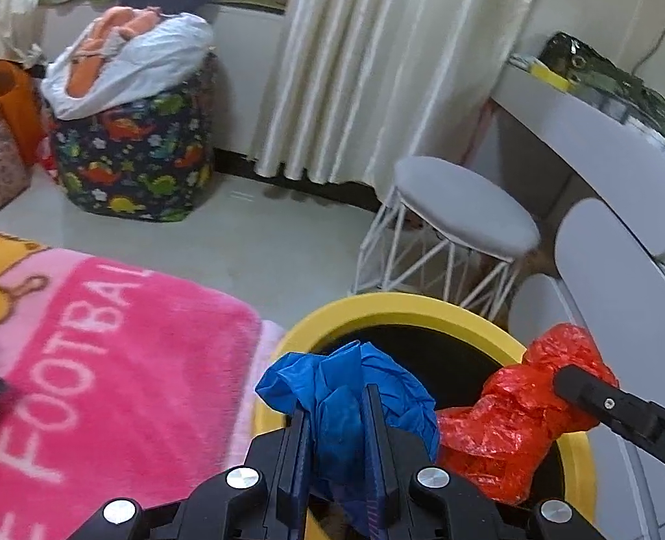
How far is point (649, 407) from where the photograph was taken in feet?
0.389

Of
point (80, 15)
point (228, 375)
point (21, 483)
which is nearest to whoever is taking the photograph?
point (21, 483)

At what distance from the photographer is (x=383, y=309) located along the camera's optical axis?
13.00 inches

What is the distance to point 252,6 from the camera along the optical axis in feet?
3.605

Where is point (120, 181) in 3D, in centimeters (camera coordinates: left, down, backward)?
(60.0, -26.4, -101.1)

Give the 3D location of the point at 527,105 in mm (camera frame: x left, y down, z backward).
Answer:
(-534, -467, -946)

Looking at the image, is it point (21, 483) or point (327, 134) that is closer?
point (21, 483)

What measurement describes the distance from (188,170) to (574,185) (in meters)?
1.317

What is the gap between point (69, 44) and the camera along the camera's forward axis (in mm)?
1146

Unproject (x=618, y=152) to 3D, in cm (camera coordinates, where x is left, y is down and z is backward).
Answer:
(-51.2, -22.7, -56.4)

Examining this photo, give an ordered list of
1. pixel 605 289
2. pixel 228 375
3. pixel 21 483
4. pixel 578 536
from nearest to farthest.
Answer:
1. pixel 578 536
2. pixel 21 483
3. pixel 228 375
4. pixel 605 289

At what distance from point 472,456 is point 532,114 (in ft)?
3.318

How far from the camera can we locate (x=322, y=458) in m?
0.099

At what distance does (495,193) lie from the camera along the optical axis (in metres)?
0.876

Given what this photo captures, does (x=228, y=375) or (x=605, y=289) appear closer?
(x=228, y=375)

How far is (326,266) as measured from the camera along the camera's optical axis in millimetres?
1221

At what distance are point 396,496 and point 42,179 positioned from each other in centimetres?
161.2

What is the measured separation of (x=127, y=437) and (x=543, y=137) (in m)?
1.000

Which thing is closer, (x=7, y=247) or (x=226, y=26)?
(x=7, y=247)

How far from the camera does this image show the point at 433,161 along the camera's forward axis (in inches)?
35.95

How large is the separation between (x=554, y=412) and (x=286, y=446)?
16.9 centimetres

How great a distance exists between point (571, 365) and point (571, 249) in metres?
0.591

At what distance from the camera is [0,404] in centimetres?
18.2
